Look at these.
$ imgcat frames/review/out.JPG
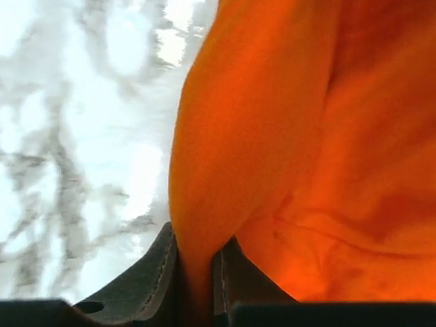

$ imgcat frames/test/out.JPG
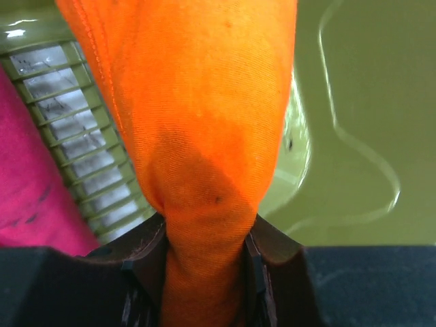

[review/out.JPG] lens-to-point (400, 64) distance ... 18.5 cm
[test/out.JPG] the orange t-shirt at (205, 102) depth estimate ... 7.9 cm
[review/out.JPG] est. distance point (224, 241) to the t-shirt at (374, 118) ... 11.3 cm
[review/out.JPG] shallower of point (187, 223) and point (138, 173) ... point (187, 223)
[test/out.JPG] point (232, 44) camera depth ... 7.8 cm
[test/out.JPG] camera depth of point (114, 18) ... 8.3 cm
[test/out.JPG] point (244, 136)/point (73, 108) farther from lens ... point (73, 108)
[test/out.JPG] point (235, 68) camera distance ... 7.9 cm
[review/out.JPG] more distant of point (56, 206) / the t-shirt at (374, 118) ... point (56, 206)
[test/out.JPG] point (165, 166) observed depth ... 8.3 cm
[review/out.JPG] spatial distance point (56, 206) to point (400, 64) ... 19.5 cm
